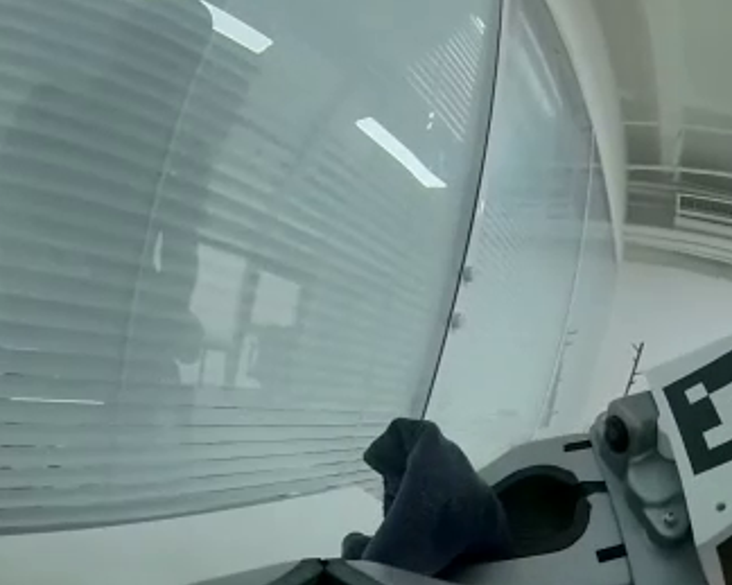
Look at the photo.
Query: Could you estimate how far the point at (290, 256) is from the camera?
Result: 41.9 cm.
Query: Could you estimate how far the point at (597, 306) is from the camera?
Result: 217.6 cm.
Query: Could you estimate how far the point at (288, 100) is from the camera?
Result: 40.0 cm.
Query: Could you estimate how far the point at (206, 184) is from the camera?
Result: 33.7 cm.
